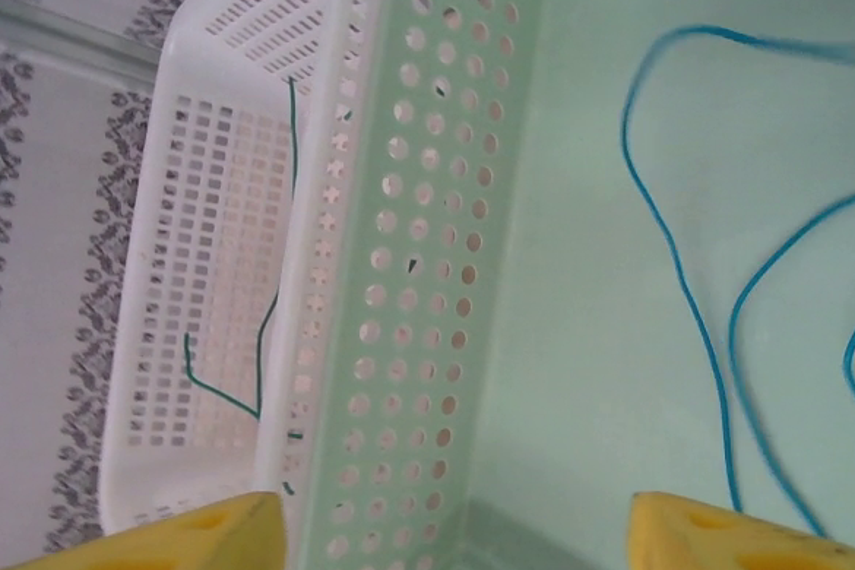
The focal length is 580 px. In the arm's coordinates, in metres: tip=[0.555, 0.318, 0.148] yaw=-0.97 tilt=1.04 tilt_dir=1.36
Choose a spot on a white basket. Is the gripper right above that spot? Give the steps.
White basket: pixel (275, 15)
Spot straight below the gripper: (771, 476)
Offset right in the picture ≈ -0.206 m
Offset up in the picture ≈ 0.249 m
Picture right, in the arm's axes = (cos(yaw), sin(yaw)) = (cos(-0.97), sin(-0.97)) = (0.565, -0.825)
Picture up, in the arm's axes = (-sin(yaw), cos(yaw)) = (0.825, 0.565)
Move = offset right × picture right + offset up × picture up = -0.206 × (0.565, -0.825) + 0.249 × (0.825, 0.565) = (0.089, 0.311) m
Goal = tip + move = (0.555, 0.318) + (0.089, 0.311) = (0.644, 0.629) m
Length of the move = √(0.089² + 0.311²) = 0.323 m
Lined up (within 0.02 m)? 0.323 ≥ 0.02, so no
